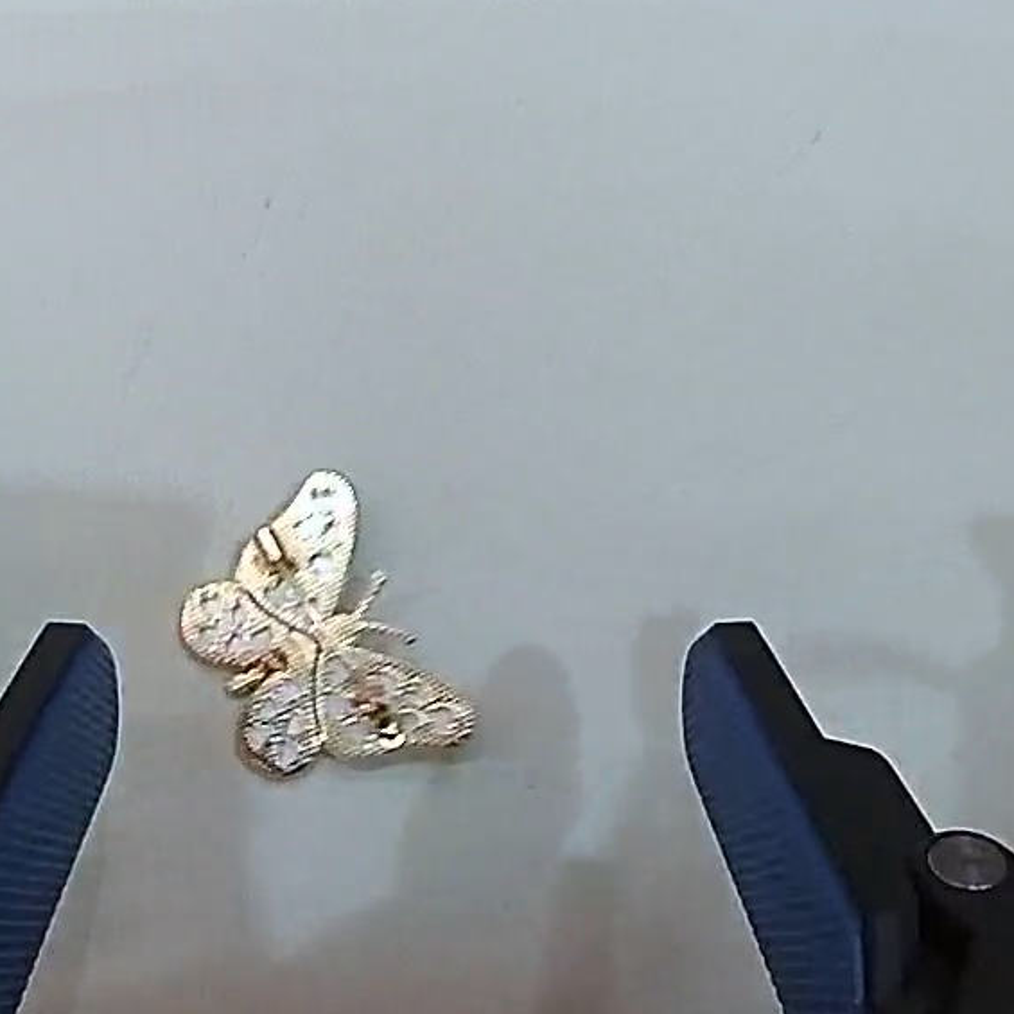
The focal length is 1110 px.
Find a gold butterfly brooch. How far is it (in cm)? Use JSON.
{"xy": [289, 630], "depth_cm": 14.5}
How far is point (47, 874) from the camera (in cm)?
8.9
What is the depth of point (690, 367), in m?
0.175
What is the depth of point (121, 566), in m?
0.146
